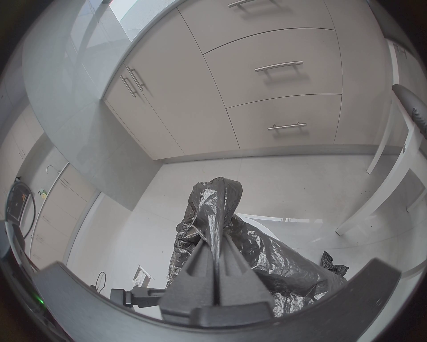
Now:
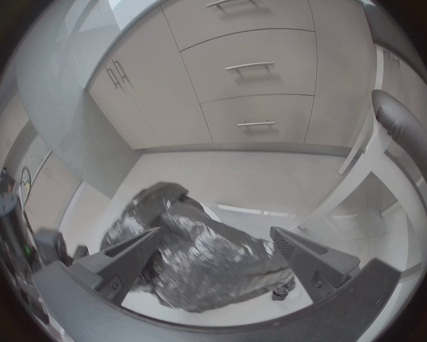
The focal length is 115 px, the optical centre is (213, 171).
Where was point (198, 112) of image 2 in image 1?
[224, 118]
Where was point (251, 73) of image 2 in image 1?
[279, 74]
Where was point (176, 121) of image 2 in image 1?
[200, 129]
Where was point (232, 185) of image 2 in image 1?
[263, 193]
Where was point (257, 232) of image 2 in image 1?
[294, 242]
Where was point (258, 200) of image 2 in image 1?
[293, 208]
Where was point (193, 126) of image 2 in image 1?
[218, 133]
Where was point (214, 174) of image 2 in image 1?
[243, 182]
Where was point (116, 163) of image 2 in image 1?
[137, 174]
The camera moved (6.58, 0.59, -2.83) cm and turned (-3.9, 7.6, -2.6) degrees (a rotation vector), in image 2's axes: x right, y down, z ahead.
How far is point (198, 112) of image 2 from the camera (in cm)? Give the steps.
In image 1: (224, 118)
Lens distortion: too large to triangulate
Estimated depth: about 48.7 cm
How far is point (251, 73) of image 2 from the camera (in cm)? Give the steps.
In image 1: (279, 74)
Lens distortion: too large to triangulate
Estimated depth: about 30.3 cm
